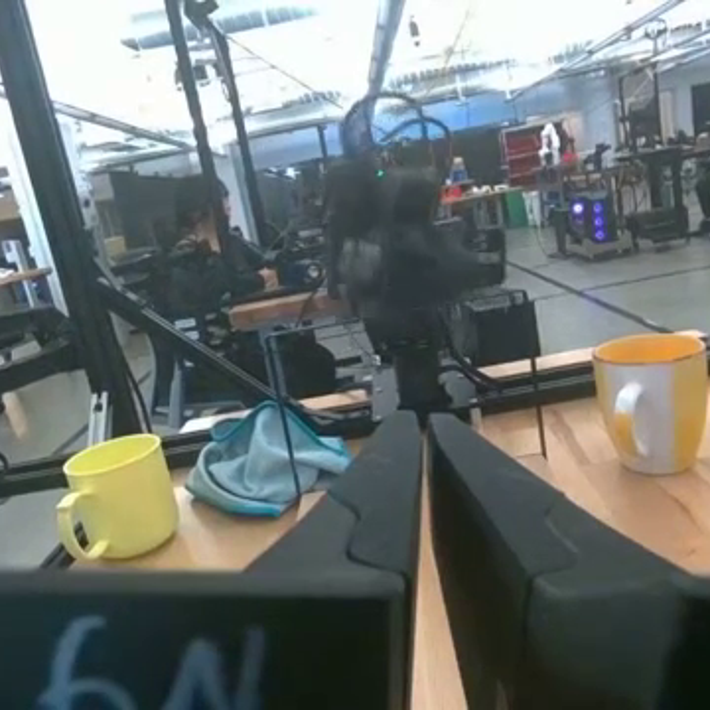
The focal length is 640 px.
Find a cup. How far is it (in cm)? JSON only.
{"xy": [649, 365], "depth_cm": 51.0}
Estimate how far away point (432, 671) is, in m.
0.37
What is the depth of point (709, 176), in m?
4.76
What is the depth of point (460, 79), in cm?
463.0
